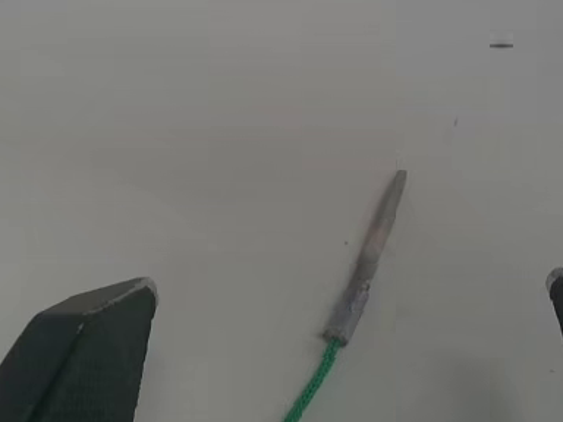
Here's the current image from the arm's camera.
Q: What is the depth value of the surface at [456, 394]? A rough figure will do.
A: 12 cm
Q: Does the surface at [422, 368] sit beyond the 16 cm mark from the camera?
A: nope
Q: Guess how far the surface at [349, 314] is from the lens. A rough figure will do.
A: 13 cm
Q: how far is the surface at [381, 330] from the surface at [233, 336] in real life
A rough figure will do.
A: 3 cm
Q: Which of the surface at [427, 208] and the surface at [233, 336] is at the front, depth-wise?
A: the surface at [233, 336]
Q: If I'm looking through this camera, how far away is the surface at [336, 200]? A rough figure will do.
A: 15 cm
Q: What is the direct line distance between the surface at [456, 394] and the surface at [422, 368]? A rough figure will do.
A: 1 cm
